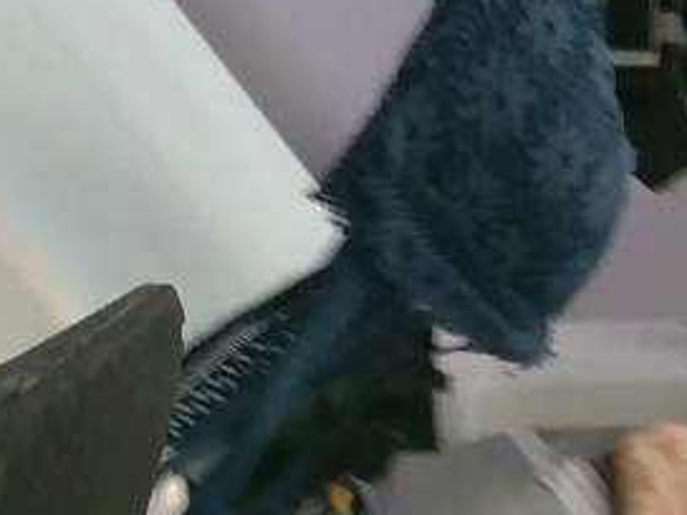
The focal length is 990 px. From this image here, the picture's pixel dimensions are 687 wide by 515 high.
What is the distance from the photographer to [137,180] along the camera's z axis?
695mm

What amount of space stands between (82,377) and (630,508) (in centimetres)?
98.6

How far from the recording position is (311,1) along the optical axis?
84.2 centimetres

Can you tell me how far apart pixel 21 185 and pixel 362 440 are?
0.834ft

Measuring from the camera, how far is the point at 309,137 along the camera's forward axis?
2.980ft

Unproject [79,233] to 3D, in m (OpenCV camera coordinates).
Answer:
(-0.162, -0.017, 0.634)

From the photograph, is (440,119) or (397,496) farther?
(397,496)

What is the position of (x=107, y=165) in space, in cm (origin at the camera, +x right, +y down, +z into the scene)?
(-15.6, -6.3, 67.6)

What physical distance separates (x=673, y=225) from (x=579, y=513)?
318 millimetres

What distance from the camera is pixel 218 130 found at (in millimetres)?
792

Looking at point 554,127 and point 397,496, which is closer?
point 554,127

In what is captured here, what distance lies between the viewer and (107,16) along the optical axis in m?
0.744

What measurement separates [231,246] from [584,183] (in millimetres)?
569

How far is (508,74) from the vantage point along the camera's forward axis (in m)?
0.182

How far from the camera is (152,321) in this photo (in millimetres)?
141

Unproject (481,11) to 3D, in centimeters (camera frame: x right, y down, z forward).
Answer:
(2.6, -4.7, 18.2)

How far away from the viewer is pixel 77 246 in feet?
2.062

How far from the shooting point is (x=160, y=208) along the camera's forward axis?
700 millimetres

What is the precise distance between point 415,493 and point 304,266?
0.198 meters

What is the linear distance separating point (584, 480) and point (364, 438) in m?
0.492

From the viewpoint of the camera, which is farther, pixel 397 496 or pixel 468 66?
pixel 397 496
